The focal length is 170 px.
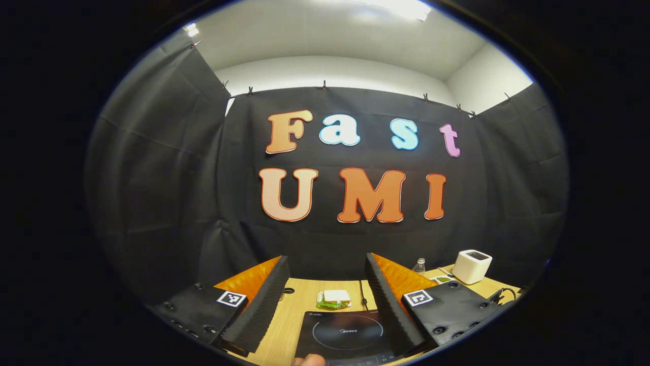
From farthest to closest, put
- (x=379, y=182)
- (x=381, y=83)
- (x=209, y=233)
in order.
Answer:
(x=381, y=83)
(x=379, y=182)
(x=209, y=233)

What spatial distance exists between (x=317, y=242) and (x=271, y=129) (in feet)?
2.568

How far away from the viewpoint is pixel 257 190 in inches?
32.74

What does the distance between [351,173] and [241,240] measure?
704 millimetres

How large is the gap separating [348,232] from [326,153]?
48.3 cm

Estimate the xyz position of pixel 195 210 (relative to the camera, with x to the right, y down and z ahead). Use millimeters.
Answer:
(-577, 133, 551)

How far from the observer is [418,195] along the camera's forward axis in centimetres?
79.1

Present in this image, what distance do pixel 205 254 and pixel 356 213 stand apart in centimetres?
77.3

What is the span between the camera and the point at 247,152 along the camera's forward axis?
88.6cm

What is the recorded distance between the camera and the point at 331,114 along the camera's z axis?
945mm

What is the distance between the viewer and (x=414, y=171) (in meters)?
0.825

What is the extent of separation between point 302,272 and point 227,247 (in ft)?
1.354

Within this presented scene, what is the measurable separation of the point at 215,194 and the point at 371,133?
3.147 feet

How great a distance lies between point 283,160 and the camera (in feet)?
2.852

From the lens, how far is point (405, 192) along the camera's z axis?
0.797m

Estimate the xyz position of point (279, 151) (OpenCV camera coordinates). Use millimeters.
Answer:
(-256, -212, 884)

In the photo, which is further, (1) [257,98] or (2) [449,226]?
(1) [257,98]

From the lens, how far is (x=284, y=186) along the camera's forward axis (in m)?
0.833

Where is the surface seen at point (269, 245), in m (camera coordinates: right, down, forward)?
(-0.285, 0.359, 0.752)

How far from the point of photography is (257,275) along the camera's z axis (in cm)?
9.5

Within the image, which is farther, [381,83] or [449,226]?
[381,83]

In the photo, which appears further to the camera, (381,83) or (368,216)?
(381,83)

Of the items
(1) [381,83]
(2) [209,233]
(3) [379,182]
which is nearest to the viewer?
(2) [209,233]
